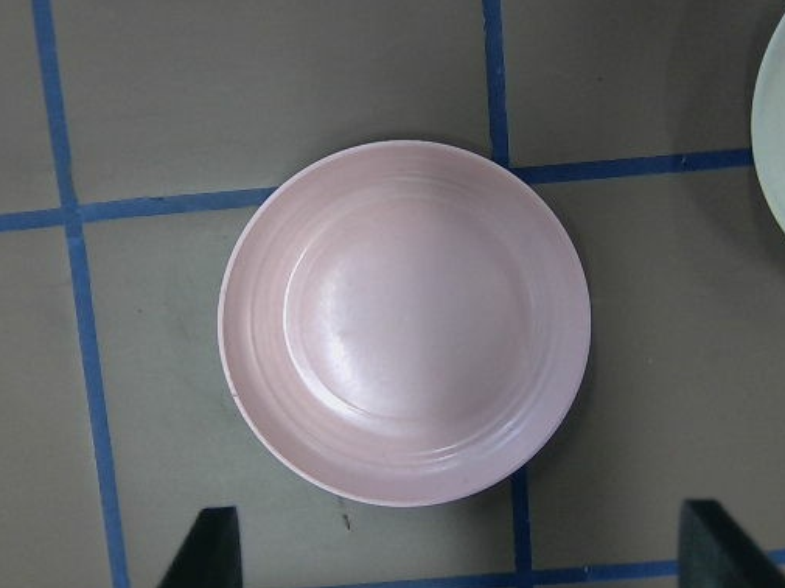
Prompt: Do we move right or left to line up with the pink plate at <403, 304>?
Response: Easy: left.

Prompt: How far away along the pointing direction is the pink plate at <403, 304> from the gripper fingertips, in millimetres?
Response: About 255 millimetres.

